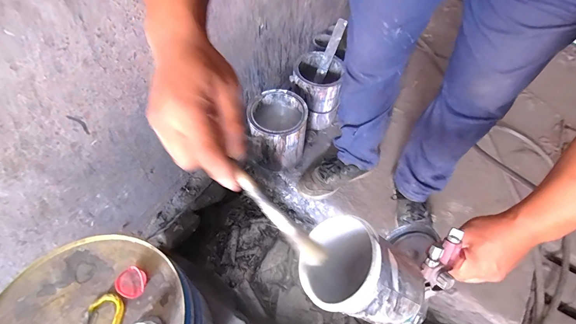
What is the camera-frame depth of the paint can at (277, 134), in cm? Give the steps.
Edge pixels: (276, 88), (276, 171)
True span parallel to the image plane ~ 24.6 cm
Span in pixels = 171 - 88 = 83 px
Focal length ~ 290 px
Depth = focal length * true span / span in pixels = 290 * 24.6 / 83 = 86.0 cm
